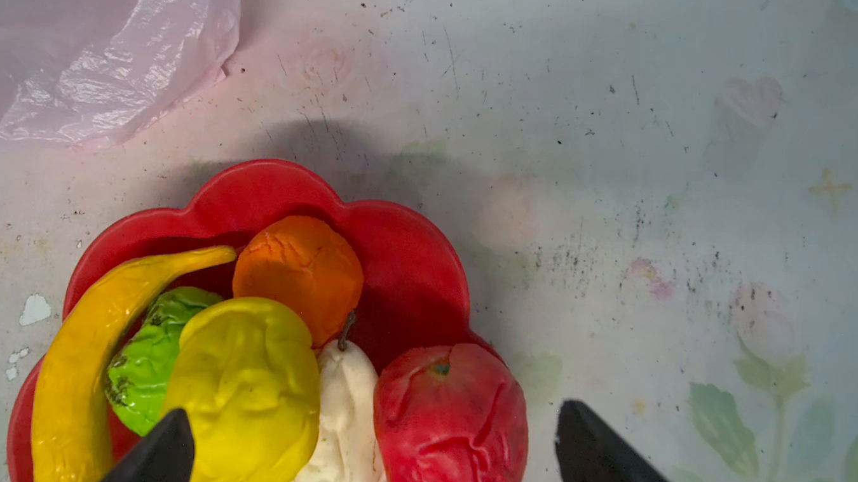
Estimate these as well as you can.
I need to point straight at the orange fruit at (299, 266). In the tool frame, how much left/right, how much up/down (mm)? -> To line the gripper up with the orange fruit at (299, 266) in its own frame, it should move 33 millimeters to the left and 42 millimeters down.
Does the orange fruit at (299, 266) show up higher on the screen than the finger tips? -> Yes.
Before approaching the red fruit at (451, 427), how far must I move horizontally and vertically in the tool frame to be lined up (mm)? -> In the gripper's own frame, pointing the fingers straight at the red fruit at (451, 427) calls for a shift of 33 millimeters to the right and 67 millimeters down.
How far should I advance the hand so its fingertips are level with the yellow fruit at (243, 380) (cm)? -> Still 5.0 centimeters.
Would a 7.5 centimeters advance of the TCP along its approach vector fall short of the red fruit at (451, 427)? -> No
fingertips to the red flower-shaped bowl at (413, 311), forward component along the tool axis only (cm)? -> 11.9 centimeters forward.
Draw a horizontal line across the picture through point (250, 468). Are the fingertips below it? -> No.
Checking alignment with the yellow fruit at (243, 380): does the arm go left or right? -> My answer: left.
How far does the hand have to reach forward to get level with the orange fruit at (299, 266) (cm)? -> The orange fruit at (299, 266): 11.0 centimeters.
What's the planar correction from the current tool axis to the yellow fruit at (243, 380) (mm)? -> The alignment correction needed for the yellow fruit at (243, 380) in the gripper's frame is 46 millimeters to the left and 45 millimeters down.
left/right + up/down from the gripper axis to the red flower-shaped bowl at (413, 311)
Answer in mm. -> It's 26 millimeters to the right and 78 millimeters down in the gripper's frame.
